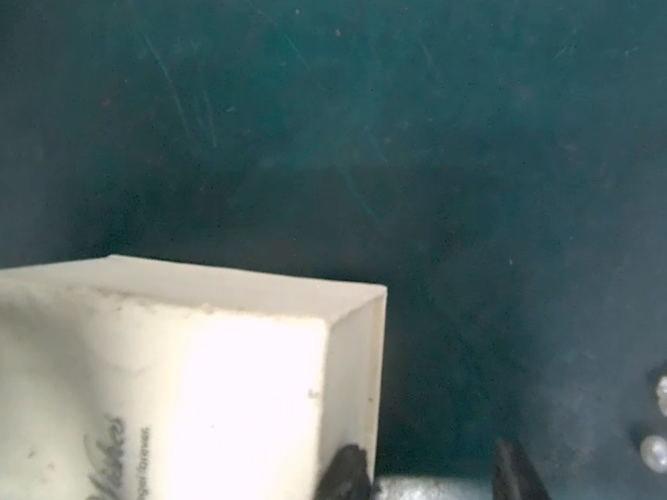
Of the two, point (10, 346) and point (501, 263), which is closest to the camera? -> Point (10, 346)
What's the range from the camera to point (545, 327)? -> 12.3 cm
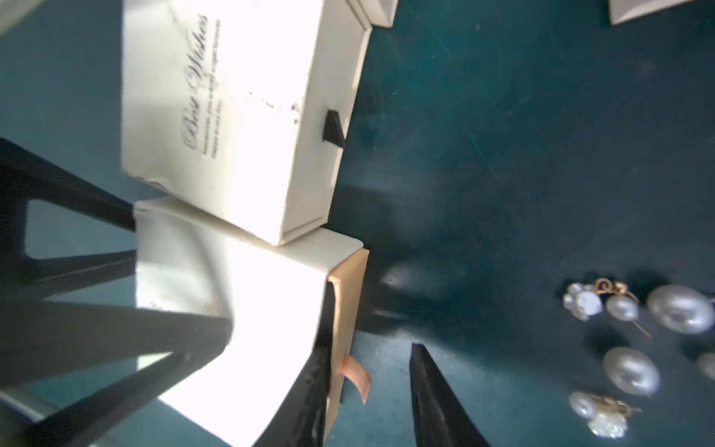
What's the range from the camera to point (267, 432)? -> 6.3 cm
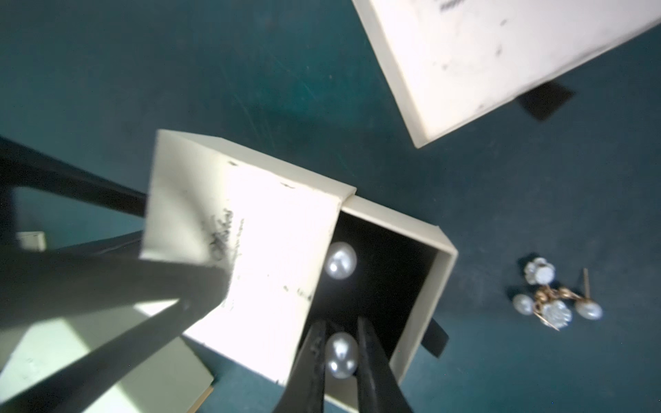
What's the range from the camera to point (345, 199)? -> 8.9 cm
